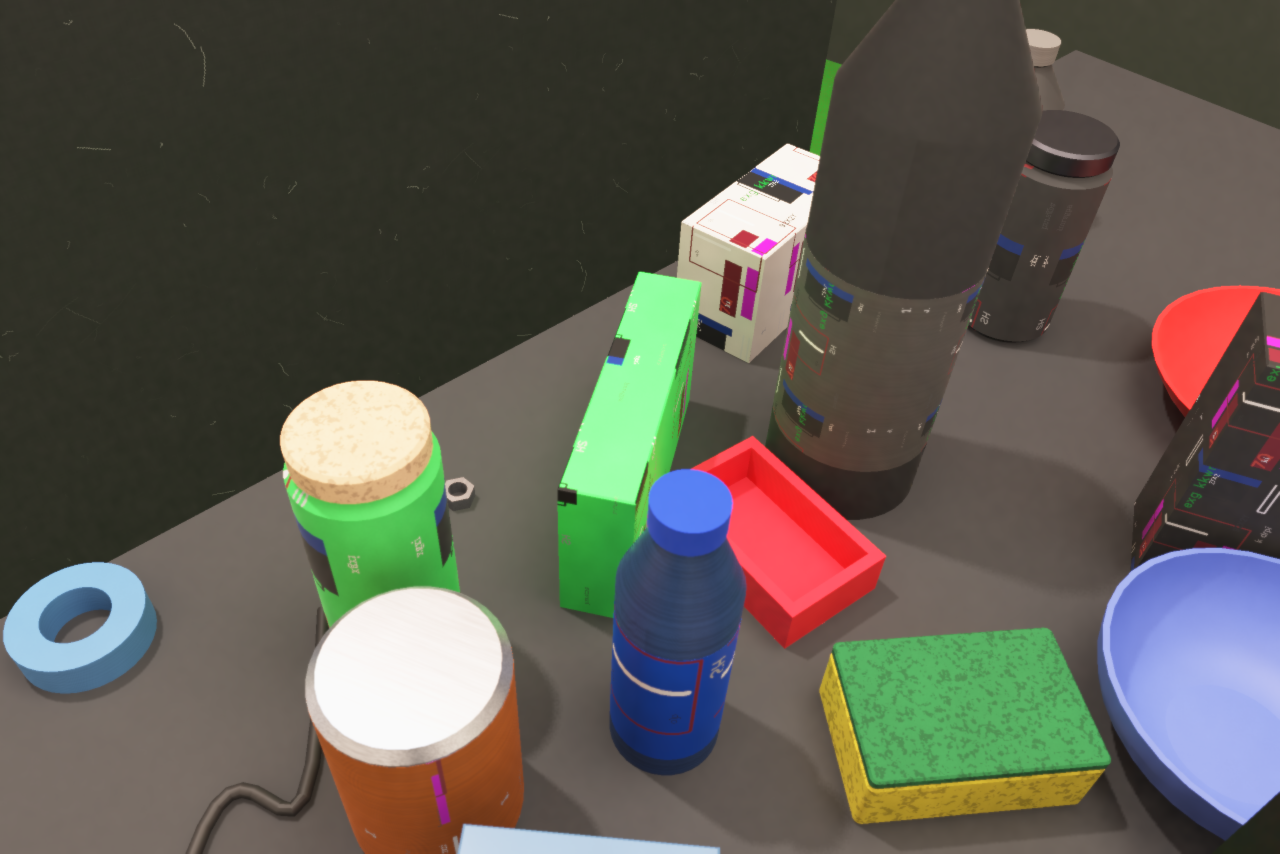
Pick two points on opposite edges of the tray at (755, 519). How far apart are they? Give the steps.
True span ≈ 10.7 cm
Opposite edges: (702, 463), (841, 609)
Apparent span = √((841 − 702)² + (609 − 463)²) = 202 px
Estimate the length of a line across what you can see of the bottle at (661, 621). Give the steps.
True span ≈ 4.9 cm
Opposite edges: (613, 619), (739, 625)
Apparent span = √((739 − 613)² + (625 − 619)²) = 126 px
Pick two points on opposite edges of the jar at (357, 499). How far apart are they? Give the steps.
True span ≈ 5.8 cm
Opposite edges: (295, 516), (443, 476)
Apparent span = √((443 − 295)² + (516 − 476)²) = 153 px
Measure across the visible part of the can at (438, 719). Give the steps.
True span ≈ 7.1 cm
Opposite edges: (315, 730), (517, 713)
Apparent span = √((517 − 315)² + (730 − 713)²) = 203 px
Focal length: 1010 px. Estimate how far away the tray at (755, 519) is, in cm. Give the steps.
Depth = focal length × true span / apparent span = 1010 × 10.7 / 202 = 53.5 cm
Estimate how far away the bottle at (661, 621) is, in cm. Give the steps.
Depth = focal length × true span / apparent span = 1010 × 4.9 / 126 = 39.3 cm
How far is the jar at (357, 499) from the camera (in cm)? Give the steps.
Depth = focal length × true span / apparent span = 1010 × 5.8 / 153 = 38.3 cm
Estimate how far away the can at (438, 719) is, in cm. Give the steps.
Depth = focal length × true span / apparent span = 1010 × 7.1 / 203 = 35.3 cm
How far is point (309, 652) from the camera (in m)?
0.489
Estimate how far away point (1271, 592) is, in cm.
49.4
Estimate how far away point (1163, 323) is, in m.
0.643
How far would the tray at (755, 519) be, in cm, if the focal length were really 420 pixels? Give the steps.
Depth = focal length × true span / apparent span = 420 × 10.7 / 202 = 22.2 cm
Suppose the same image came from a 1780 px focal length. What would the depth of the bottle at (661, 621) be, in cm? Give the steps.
Depth = focal length × true span / apparent span = 1780 × 4.9 / 126 = 69.2 cm
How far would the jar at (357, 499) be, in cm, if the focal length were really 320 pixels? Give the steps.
Depth = focal length × true span / apparent span = 320 × 5.8 / 153 = 12.1 cm
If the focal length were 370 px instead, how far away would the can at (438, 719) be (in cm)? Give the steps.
Depth = focal length × true span / apparent span = 370 × 7.1 / 203 = 12.9 cm
